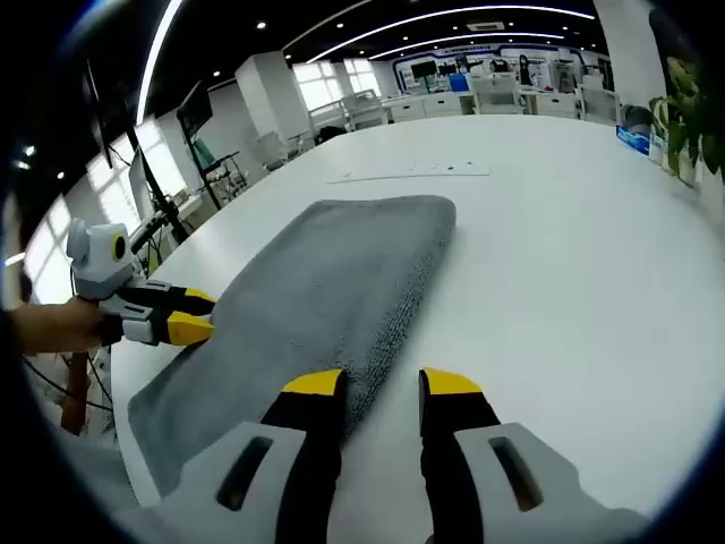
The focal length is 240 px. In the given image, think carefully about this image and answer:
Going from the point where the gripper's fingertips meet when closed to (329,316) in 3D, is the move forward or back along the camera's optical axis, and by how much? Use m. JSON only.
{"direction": "forward", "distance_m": 0.028}

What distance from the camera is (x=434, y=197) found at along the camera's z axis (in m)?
0.222

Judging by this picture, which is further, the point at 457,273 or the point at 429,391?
the point at 457,273

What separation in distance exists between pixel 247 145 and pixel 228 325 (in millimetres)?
5197

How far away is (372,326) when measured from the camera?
0.456 feet

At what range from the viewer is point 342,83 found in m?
5.036

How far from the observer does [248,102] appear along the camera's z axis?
10.863 feet

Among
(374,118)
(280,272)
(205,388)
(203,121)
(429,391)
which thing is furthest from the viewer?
(374,118)

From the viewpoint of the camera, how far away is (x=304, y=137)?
3.436 meters

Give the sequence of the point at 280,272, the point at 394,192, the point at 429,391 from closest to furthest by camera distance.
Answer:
the point at 429,391, the point at 280,272, the point at 394,192

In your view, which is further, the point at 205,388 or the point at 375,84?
the point at 375,84

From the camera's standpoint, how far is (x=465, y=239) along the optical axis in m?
0.203

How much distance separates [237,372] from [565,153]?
0.543m

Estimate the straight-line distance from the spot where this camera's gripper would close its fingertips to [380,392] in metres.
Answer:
0.020

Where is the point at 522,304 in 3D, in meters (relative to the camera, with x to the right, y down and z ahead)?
(0.098, 0.026, 0.137)

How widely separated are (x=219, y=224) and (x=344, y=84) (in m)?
6.593

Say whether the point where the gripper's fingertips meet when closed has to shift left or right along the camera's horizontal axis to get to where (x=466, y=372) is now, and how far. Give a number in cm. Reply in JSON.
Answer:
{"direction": "right", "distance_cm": 4.0}

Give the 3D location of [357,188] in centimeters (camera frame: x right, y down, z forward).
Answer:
(-2.8, -12.2, 37.0)

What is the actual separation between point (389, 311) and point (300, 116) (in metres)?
4.861

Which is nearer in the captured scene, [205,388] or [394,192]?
[205,388]

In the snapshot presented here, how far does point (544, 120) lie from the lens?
19.87 inches

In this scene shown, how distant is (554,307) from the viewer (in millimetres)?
125

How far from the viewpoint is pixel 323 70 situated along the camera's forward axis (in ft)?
14.797

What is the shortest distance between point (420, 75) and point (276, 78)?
3203 millimetres

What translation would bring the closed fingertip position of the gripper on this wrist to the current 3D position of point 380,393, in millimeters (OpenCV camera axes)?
(-8, 18, -4)

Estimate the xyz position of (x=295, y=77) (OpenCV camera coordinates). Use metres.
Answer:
(-1.795, -4.225, 3.971)

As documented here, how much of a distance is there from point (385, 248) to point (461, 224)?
0.281ft
